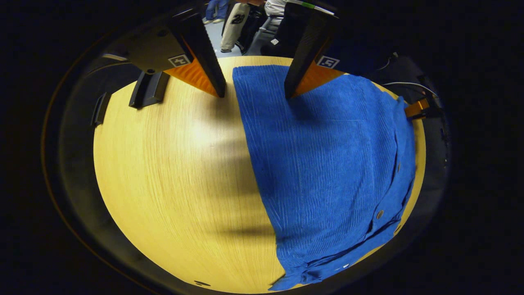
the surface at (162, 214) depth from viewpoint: 5 in
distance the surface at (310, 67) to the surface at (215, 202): 7 in
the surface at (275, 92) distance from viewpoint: 6 in
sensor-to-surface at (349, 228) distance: 5 in
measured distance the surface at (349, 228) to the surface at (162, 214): 12 in
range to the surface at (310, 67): 3 in
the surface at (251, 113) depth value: 5 in
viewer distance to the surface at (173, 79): 5 in
